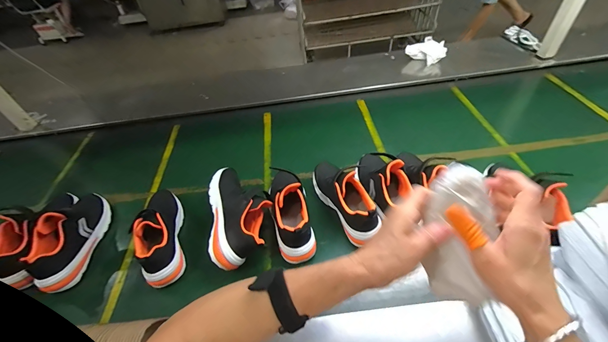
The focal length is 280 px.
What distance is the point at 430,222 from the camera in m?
0.321

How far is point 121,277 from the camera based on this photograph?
634 mm

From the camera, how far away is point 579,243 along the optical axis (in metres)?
0.405

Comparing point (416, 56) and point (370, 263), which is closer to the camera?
point (370, 263)

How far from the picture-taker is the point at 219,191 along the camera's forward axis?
669mm

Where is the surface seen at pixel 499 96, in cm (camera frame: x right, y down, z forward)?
(76.7, -29.2, 108.4)

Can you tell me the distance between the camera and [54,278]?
598 mm

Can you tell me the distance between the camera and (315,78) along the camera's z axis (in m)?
1.177

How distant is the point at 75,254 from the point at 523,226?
0.834 m

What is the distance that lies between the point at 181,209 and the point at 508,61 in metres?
1.345

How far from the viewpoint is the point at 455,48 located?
1.221 m

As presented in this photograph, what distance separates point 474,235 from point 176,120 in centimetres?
102.5

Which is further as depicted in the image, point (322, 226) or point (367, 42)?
point (367, 42)

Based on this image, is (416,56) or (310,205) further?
(416,56)

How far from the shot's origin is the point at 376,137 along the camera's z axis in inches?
34.28

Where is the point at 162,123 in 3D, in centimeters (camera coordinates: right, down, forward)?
(-53.5, -17.9, 104.4)

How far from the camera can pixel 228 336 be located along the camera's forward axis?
284mm

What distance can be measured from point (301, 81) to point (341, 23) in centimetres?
145.4

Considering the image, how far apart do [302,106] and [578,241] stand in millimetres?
819

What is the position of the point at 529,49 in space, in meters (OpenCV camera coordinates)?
(0.898, -0.482, 1.100)

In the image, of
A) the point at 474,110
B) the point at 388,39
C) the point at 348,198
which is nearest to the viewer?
the point at 348,198

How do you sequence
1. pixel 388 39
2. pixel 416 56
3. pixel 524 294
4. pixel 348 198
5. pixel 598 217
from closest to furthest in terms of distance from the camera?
pixel 524 294
pixel 598 217
pixel 348 198
pixel 416 56
pixel 388 39

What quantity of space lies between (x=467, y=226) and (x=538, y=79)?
3.633 feet
